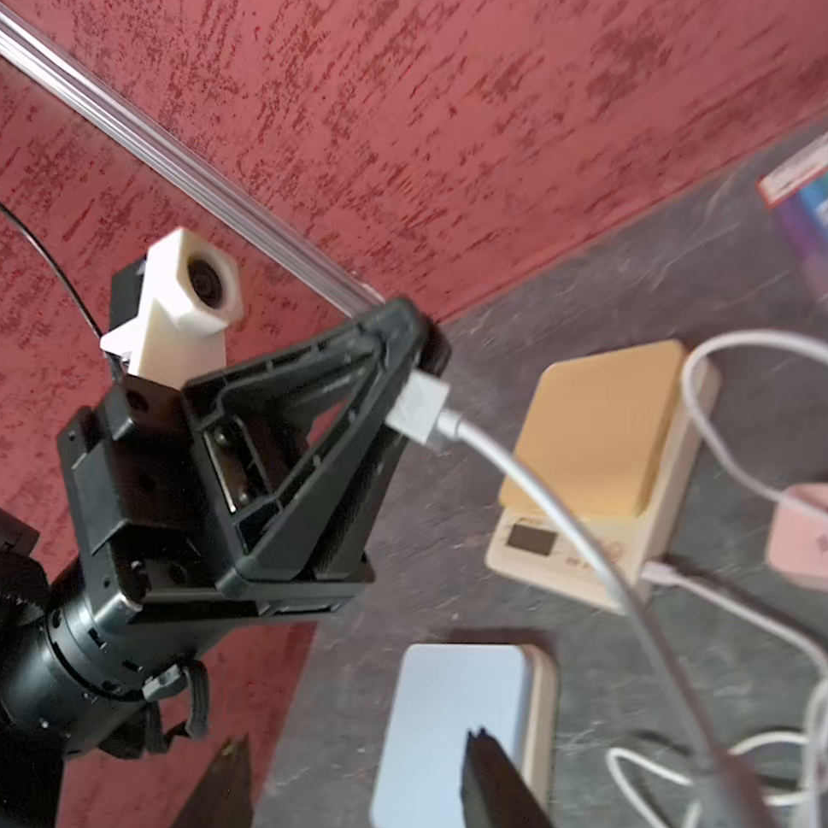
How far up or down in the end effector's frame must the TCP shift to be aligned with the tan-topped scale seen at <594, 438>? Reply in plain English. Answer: The TCP, moving up or down in gripper coordinates to center on the tan-topped scale seen at <594, 438>, needs to go 92 mm down.
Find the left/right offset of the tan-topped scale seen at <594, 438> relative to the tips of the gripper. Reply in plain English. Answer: The left-right offset of the tan-topped scale seen at <594, 438> with respect to the end effector is 174 mm right.
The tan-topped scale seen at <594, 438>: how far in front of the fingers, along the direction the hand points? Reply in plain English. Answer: Moving straight along its axis, the tool tip reaches the level of the tan-topped scale seen at <594, 438> after 309 mm.
